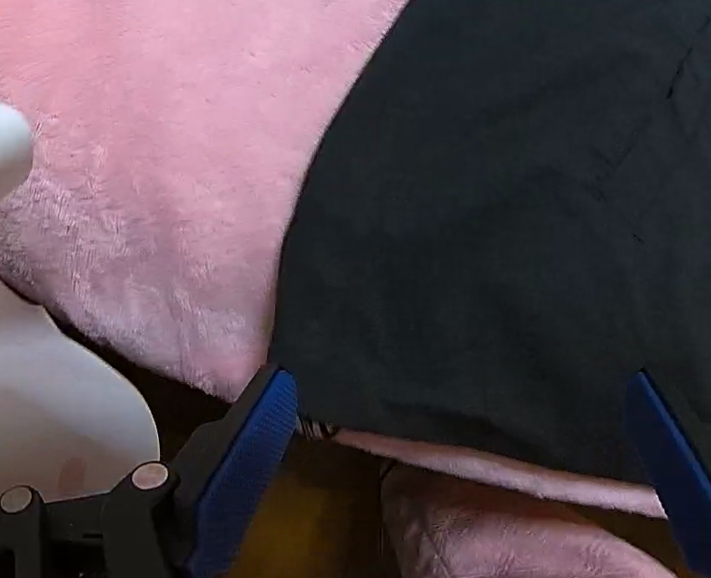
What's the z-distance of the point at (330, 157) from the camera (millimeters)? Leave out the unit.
181
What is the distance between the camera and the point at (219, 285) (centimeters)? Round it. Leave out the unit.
18
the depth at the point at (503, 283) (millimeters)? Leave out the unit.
177
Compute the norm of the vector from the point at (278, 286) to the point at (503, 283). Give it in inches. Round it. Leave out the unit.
3
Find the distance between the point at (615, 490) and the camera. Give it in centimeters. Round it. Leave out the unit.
17
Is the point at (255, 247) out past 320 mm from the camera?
no
